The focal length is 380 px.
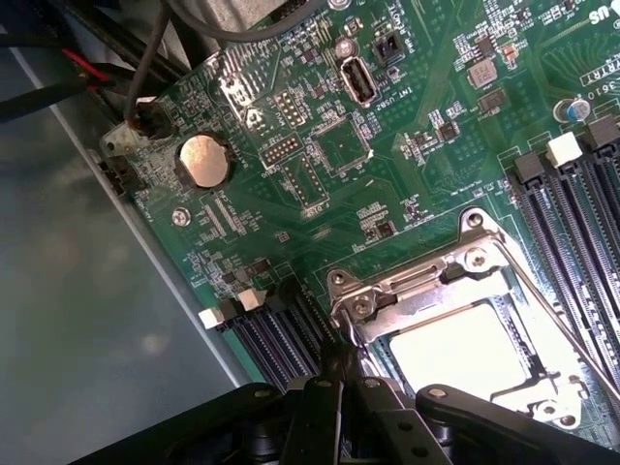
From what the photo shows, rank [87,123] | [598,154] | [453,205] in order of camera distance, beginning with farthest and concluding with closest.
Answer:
[87,123]
[453,205]
[598,154]

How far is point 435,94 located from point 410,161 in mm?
23

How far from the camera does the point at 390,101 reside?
0.428ft

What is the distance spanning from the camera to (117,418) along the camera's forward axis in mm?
118

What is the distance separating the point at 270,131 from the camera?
0.466 feet

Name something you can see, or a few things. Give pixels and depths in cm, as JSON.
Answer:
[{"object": "socket", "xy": [456, 320], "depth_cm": 14.3}, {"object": "cpu", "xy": [464, 351], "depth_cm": 14.6}, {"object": "green motherboard", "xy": [387, 155], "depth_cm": 13.6}]

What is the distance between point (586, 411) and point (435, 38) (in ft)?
0.506

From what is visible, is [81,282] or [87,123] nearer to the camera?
[81,282]

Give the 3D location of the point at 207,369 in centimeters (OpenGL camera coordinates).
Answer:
(-4.4, -5.7, -16.4)

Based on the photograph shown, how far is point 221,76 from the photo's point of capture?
0.457 feet

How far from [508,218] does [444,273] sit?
0.097 feet

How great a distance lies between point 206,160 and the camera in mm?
145

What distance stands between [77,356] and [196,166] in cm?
7.6

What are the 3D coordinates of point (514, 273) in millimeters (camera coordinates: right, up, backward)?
(74, -13, -137)

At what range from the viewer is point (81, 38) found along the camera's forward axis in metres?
0.158

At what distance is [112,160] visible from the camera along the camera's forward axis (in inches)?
5.92

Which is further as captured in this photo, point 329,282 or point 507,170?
point 329,282

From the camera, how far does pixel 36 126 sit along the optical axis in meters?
0.138
